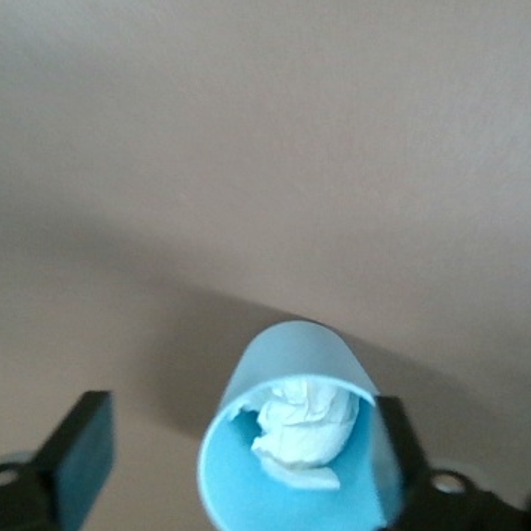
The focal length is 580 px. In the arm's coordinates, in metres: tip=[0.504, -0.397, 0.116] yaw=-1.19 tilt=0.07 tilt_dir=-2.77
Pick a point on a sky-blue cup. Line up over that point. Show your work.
Sky-blue cup: at (281, 525)
Going straight down, the gripper lands at: (248, 381)
Offset right in the image ≈ 0.011 m
Offset up in the image ≈ -0.062 m
Image right, in the arm's axes = (cos(yaw), sin(yaw)) = (cos(-1.19), sin(-1.19)) = (0.372, -0.928)
Image up, in the arm's axes = (-sin(yaw), cos(yaw)) = (0.928, 0.372)
Move = offset right · image right + offset up · image up = 0.011 · (0.372, -0.928) + (-0.062) · (0.928, 0.372) = (-0.053, -0.033) m
Target = tip + move = (0.504, -0.397) + (-0.053, -0.033) = (0.451, -0.430) m
Distance to move = √((-0.053)² + (-0.033)²) = 0.062 m
Lined up to begin with (within 0.02 m)? 0.062 ≥ 0.02, so no
